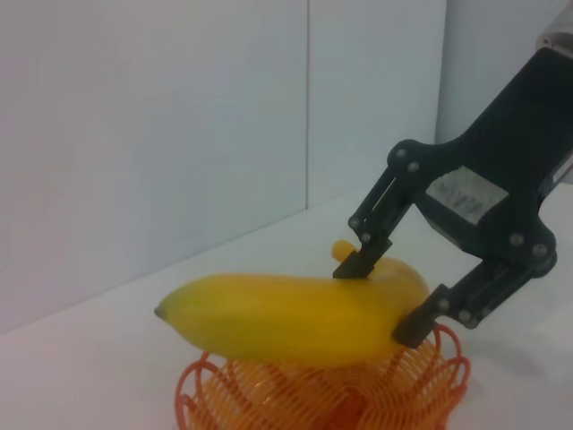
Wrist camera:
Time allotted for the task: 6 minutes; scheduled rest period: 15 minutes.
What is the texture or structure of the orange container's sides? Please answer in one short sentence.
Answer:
The sides are an openwork pattern of thin, curved, looping strands.
Now find how far the basket at pixel (312, 399) is from the point at (447, 125).
Answer:
726 millimetres.
Figure out whether the point at (233, 151) or the basket at pixel (312, 399) is nearer the camera.
Answer:
The basket at pixel (312, 399).
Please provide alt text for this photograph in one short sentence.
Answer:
A black robotic gripper is positioned around a yellow, elongated object above an orange basket.
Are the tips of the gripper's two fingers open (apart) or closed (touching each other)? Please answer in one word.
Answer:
Open
Compare the point at (34, 331) with the point at (447, 125): which one is closer to the camera?
Answer:
The point at (34, 331).
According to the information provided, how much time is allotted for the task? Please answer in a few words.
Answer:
6 minutes
